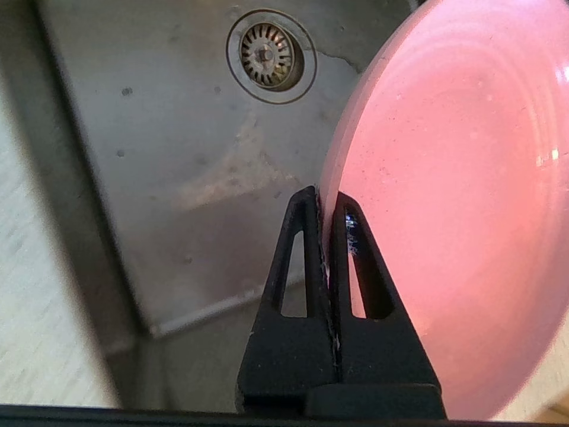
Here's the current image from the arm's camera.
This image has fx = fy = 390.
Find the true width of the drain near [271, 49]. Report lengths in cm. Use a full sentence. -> The estimated width of the drain near [271, 49] is 11.0cm.
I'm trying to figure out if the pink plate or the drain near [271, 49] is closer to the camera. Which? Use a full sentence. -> Looking at the pink plate and the drain near [271, 49], what sits nearer the lens is the pink plate.
